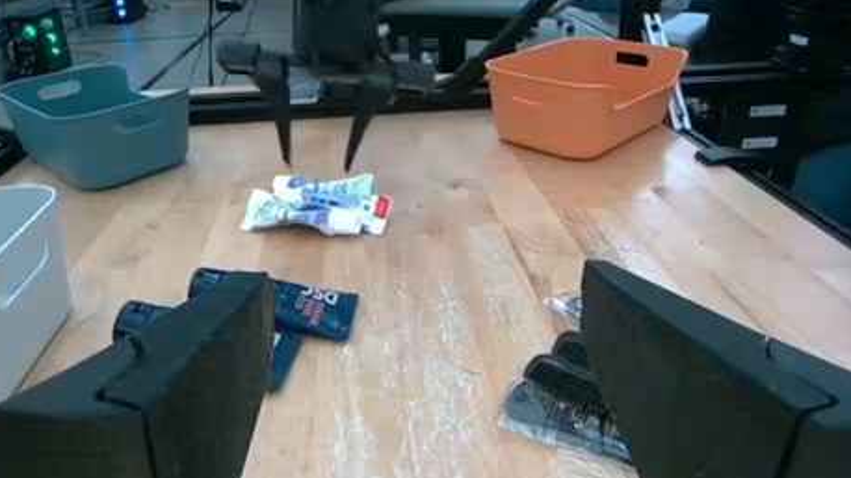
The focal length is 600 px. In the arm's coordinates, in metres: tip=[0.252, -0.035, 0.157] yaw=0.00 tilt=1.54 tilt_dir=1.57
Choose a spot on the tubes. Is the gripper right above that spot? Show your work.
Tubes: pixel (314, 218)
Going straight down, the gripper lands: below the picture
Error right in the picture: about -0.061 m
Error up in the picture: about 0.335 m
Picture right, in the arm's axes = (cos(yaw), sin(yaw)) = (cos(0.00), sin(0.00)) = (1.000, 0.000)
Picture up, in the arm's axes = (-sin(yaw), cos(yaw)) = (0.000, 1.000)
Move = error right * picture right + error up * picture up = -0.061 * (1.000, 0.000) + 0.335 * (0.000, 1.000) = (-0.061, 0.335) m
New position = tip + move = (0.252, -0.035) + (-0.061, 0.335) = (0.191, 0.300) m
Distance to move = sqrt((-0.061)^2 + 0.335^2) = 0.341 m
Lined up (within 0.02 m)? 0.341 >= 0.02, so no
